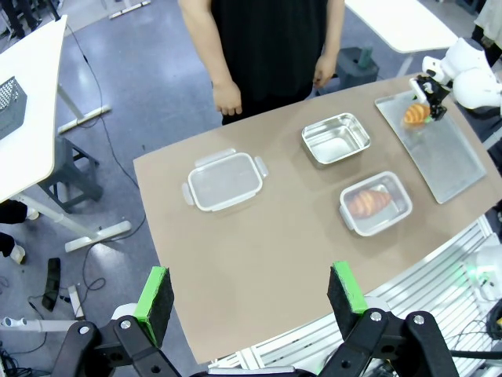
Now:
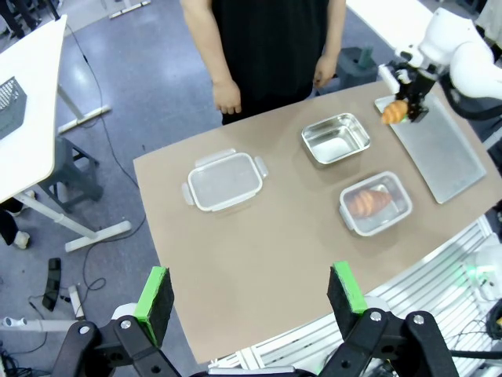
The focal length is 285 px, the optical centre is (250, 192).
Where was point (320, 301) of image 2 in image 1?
[320, 302]
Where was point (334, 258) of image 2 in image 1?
[334, 257]
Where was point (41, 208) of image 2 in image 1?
[40, 208]
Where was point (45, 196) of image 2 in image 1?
[45, 196]
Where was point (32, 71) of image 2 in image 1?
[32, 71]
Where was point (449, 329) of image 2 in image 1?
[450, 329]
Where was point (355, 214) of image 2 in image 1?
[355, 214]
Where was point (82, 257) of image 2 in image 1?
[82, 257]
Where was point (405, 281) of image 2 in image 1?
[405, 281]
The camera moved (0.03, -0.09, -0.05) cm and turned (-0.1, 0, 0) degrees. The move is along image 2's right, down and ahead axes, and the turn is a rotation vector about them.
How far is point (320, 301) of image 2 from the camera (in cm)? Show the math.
Match in image 1: (320, 302)
Lens distortion: too large to triangulate
Estimated depth ≈ 65.2 cm
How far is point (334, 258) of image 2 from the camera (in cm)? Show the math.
Match in image 1: (334, 257)
Lens distortion: small
Corrected for the turn = (334, 257) rotated by (0.1, 0, 0) degrees = (334, 256)
Parallax in y = 256 - 258 = -2 px, too small to triangulate
Estimated depth ≈ 69.3 cm
